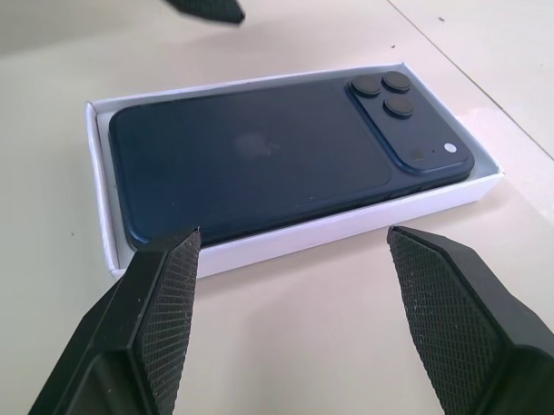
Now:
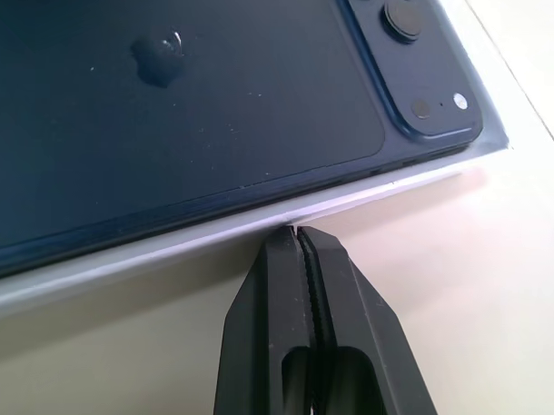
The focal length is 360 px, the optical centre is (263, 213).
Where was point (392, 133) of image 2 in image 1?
moved
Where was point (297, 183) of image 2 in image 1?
moved
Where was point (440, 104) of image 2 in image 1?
moved
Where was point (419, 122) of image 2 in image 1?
moved
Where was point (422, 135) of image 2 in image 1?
moved
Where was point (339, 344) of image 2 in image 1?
on the gripper
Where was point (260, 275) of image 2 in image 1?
on the gripper
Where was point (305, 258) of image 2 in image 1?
on the gripper
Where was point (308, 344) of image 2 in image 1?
on the gripper
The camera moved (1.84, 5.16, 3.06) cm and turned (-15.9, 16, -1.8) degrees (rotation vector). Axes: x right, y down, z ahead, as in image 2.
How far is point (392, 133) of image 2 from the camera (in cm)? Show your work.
In image 1: it moved, so can't triangulate
Depth by eye ≈ 10.4 cm
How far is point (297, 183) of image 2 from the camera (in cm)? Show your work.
In image 1: it moved, so can't triangulate
Depth by eye ≈ 8.8 cm
